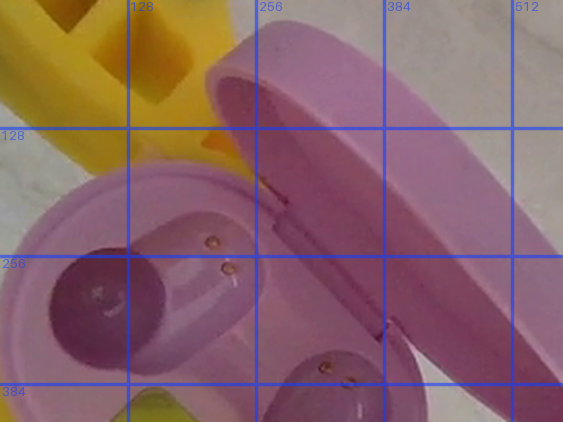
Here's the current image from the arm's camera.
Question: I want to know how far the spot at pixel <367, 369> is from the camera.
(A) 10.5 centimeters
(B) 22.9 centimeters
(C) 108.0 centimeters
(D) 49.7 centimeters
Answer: A

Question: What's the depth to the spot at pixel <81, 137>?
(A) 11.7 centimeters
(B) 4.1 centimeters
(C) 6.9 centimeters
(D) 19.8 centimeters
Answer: A

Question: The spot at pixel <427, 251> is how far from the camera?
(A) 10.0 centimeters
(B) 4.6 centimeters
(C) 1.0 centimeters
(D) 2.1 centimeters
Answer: A

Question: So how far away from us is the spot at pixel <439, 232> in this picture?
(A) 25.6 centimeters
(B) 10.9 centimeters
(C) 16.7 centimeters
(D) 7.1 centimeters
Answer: D

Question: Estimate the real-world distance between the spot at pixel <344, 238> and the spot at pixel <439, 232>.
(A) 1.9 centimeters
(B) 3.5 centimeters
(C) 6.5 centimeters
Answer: B

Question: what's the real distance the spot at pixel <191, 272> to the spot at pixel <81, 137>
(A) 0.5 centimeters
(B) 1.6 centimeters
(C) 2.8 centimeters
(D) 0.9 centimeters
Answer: C

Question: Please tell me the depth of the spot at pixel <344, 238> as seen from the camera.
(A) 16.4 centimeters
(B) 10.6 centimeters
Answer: B

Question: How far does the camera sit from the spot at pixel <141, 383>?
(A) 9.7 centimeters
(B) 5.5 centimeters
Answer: A

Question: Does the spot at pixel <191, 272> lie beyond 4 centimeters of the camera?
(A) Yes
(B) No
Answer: A

